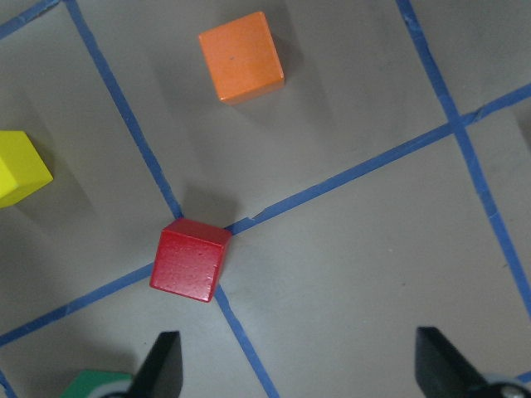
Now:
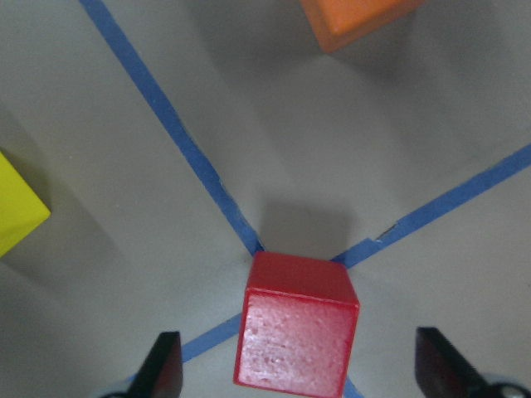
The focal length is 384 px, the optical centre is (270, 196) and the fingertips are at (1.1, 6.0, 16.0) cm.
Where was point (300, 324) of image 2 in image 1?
[190, 254]
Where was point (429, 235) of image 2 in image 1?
[283, 218]
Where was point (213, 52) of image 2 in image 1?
[165, 95]
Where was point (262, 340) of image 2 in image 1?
[168, 262]
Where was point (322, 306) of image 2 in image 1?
[203, 244]
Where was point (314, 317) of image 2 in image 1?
[198, 251]
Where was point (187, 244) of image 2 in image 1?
[136, 208]
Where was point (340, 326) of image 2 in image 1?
[213, 257]
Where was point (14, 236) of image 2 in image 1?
[27, 190]
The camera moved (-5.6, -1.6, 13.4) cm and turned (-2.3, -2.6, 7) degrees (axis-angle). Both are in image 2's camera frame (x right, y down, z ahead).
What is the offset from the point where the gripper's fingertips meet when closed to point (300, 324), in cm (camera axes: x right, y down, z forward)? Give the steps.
Match in image 1: (190, 254)
Lens distortion: small
Corrected for the turn = (190, 254) rotated by (2.3, 2.6, -7) degrees = (215, 246)
Parallax in x = 215 - 300 = -85 px
Pixels from centre = 215 - 270 = -55 px
Depth = (focal length * move right - pixels from centre * move ahead) / parallax = (384 * (-5.6) - (-55) * 13.4) / (-85) = (-2150.4 - (-737)) / (-85) = -1413.4 / (-85) = 16.6 cm
Right of the camera = (x - centre x) * depth / focal length = (300 - 270) * 16.6 / 384 = 1.3 cm
Down from the camera = (y - centre y) * depth / focal length = (324 - 196) * 16.6 / 384 = 5.5 cm
Offset = (right, down, depth) - fingertips = (1.3, 5.5, 16.6) - (1.1, 6.0, 16.0) = (0.2, -0.5, 0.6) cm
Between the fingers? maybe
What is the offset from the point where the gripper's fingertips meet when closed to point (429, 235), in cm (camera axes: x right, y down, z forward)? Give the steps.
Match in image 1: (283, 218)
Lens distortion: small
Corrected for the turn = (283, 218) rotated by (2.3, 2.6, -7) degrees = (302, 200)
Parallax in x = 302 - 429 = -127 px
Pixels from centre = 302 - 270 = 32 px
Depth = (focal length * move right - pixels from centre * move ahead) / parallax = (384 * (-5.6) - 32 * 13.4) / (-127) = (-2150.4 - 428.8) / (-127) = -2579.2 / (-127) = 20.3 cm
Right of the camera = (x - centre x) * depth / focal length = (429 - 270) * 20.3 / 384 = 8.4 cm
Down from the camera = (y - centre y) * depth / focal length = (235 - 196) * 20.3 / 384 = 2.1 cm
Offset = (right, down, depth) - fingertips = (8.4, 2.1, 20.3) - (1.1, 6.0, 16.0) = (7.3, -3.9, 4.3) cm
Between the fingers? no
